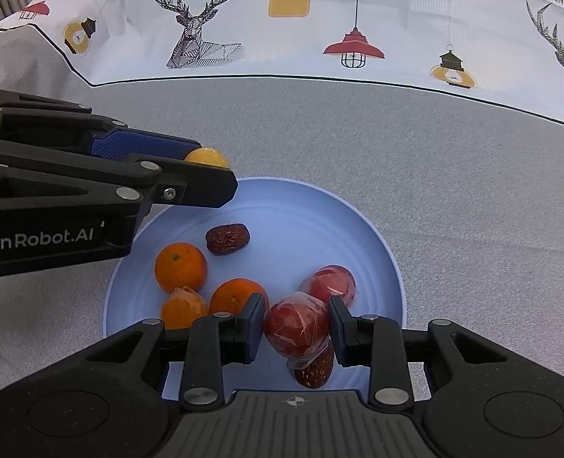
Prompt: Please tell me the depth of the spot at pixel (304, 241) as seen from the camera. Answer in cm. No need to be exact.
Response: I'd estimate 24cm.

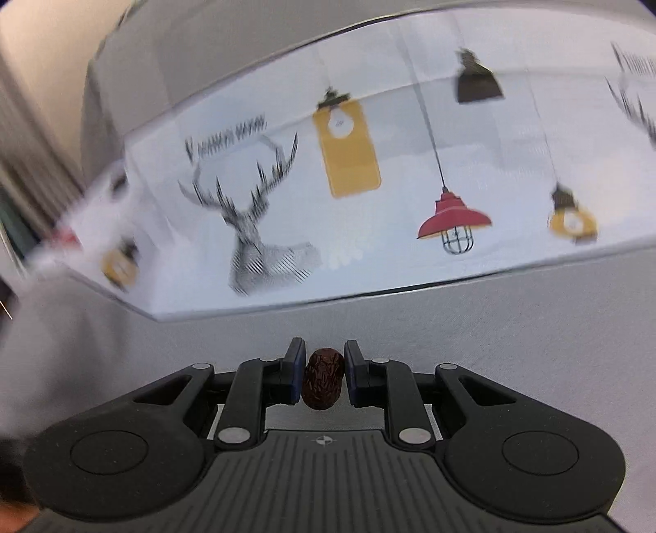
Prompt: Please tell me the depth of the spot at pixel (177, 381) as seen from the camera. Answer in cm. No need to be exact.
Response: I'd estimate 8cm.

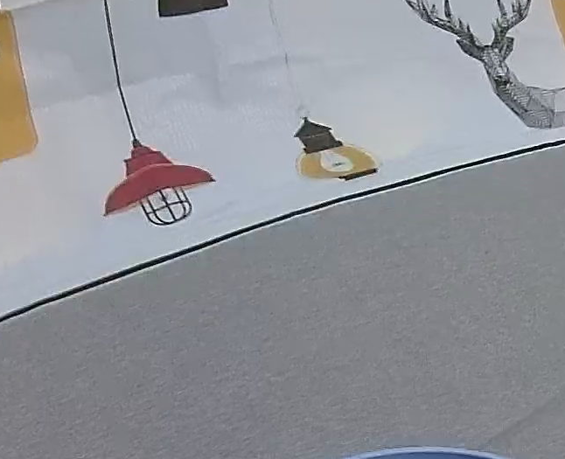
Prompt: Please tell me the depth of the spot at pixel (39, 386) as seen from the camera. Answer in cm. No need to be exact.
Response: I'd estimate 32cm.

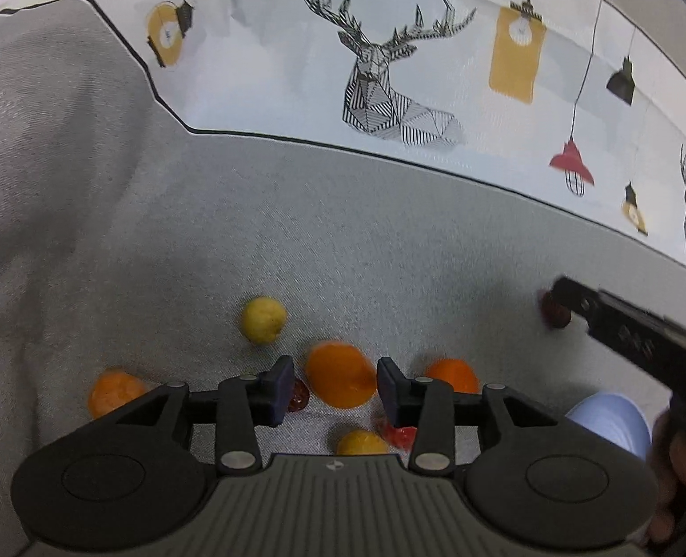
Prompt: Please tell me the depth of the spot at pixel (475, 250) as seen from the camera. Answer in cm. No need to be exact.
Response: I'd estimate 25cm.

